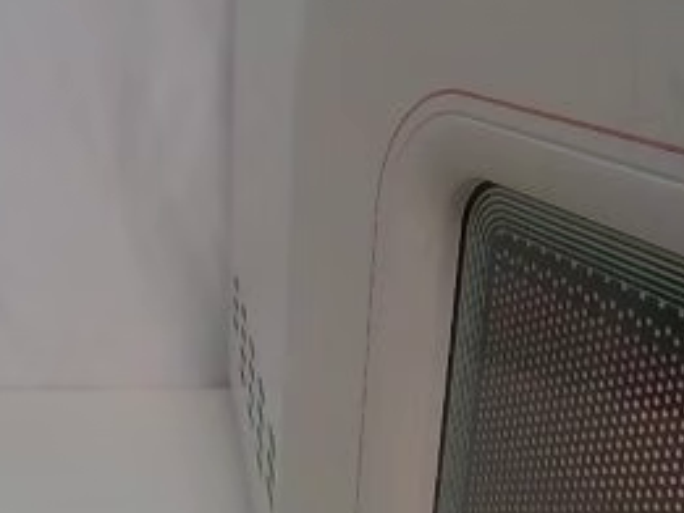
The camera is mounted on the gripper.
In terms of distance to the camera, between the spot at 507,223 and the spot at 635,443 the larger belongs to the spot at 507,223.
In terms of distance to the camera, between the spot at 234,208 and the spot at 355,427 the larger belongs to the spot at 234,208.
In terms of distance to the camera, between the spot at 95,111 and the spot at 315,401 the larger belongs to the spot at 95,111.
From the lens, the spot at 231,310 is about 53.8 centimeters away.
The segment joining the spot at 355,427 and the spot at 231,310 has a length of 29.9 centimeters.
